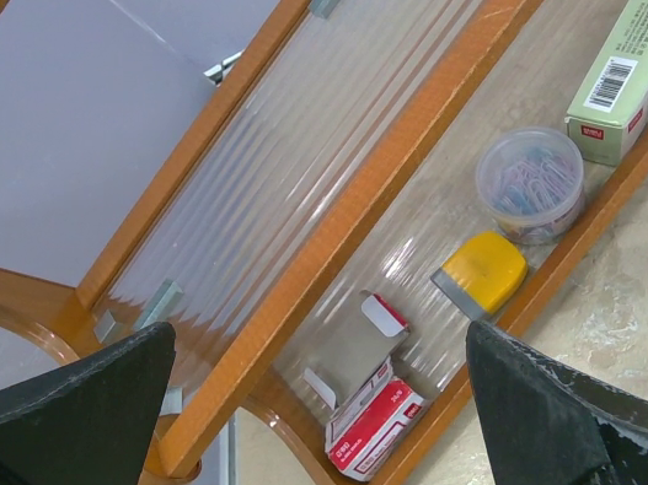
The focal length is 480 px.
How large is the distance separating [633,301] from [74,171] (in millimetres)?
433

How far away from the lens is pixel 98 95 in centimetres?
46.4

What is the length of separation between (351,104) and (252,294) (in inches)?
4.02

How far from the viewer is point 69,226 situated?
0.398m

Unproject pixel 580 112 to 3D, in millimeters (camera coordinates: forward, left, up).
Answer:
(264, -145, 74)

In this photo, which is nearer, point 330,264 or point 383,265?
point 330,264

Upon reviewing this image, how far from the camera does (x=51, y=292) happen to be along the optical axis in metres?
0.280

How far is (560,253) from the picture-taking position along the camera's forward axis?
0.914 ft

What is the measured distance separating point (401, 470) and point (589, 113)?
0.771 ft

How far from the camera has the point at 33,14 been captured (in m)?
0.423

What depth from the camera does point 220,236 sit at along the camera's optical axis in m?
0.251

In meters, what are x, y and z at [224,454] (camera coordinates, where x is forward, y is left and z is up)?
(0.403, 0.084, -0.180)

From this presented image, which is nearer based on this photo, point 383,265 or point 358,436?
point 358,436

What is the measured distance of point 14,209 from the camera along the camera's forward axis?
36.1 cm

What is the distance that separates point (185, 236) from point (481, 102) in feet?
0.812

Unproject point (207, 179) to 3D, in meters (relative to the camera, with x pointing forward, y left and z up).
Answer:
(0.270, 0.065, 0.035)

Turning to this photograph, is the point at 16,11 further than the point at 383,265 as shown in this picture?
Yes

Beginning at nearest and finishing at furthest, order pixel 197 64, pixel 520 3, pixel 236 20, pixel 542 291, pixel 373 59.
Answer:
pixel 520 3, pixel 373 59, pixel 542 291, pixel 236 20, pixel 197 64

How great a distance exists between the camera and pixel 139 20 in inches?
21.25

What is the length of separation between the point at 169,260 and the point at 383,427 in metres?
0.160

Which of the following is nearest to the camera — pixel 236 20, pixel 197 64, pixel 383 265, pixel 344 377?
pixel 344 377

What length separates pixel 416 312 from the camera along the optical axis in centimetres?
33.8

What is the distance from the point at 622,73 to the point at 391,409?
9.19 inches
